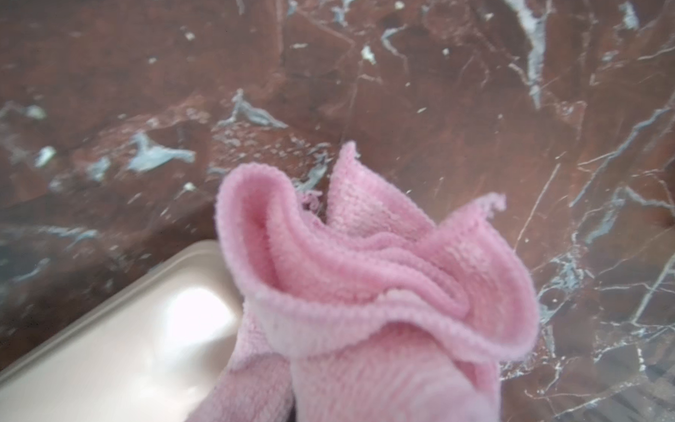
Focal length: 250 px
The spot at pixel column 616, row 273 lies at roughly 6.9 inches from the camera.
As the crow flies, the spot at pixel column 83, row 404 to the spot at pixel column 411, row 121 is 6.9 inches.
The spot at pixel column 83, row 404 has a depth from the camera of 3.9 inches.
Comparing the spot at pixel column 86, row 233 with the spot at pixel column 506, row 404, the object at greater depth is the spot at pixel column 506, row 404.
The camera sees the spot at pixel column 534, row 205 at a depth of 5.8 inches.
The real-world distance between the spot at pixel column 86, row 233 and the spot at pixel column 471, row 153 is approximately 7.3 inches.
